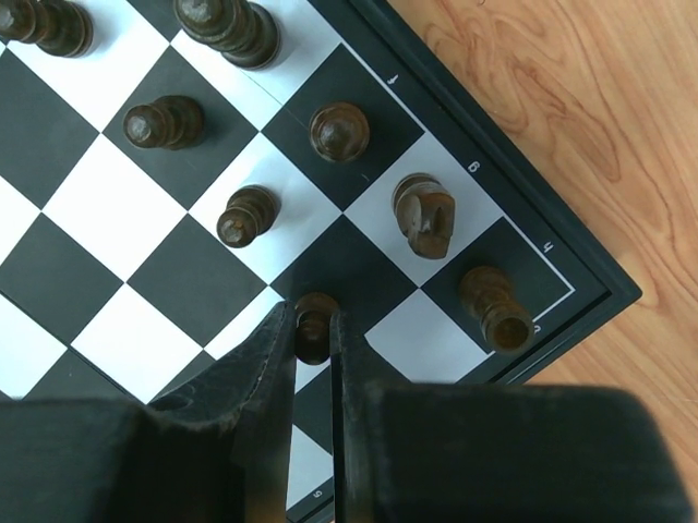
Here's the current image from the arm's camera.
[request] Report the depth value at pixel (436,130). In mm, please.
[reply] 139 mm
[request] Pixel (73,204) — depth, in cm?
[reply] 15.0 cm
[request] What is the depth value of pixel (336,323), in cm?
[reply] 12.5 cm
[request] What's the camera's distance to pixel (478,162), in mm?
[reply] 142 mm
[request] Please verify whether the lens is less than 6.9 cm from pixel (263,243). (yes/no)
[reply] no
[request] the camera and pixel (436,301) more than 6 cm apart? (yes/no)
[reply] yes
